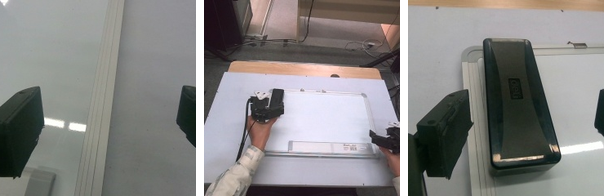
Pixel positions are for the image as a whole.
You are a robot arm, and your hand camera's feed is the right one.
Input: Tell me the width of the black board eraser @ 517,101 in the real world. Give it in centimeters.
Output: 4.8 centimeters.
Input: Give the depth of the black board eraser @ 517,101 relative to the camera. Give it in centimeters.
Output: 14.2 centimeters.
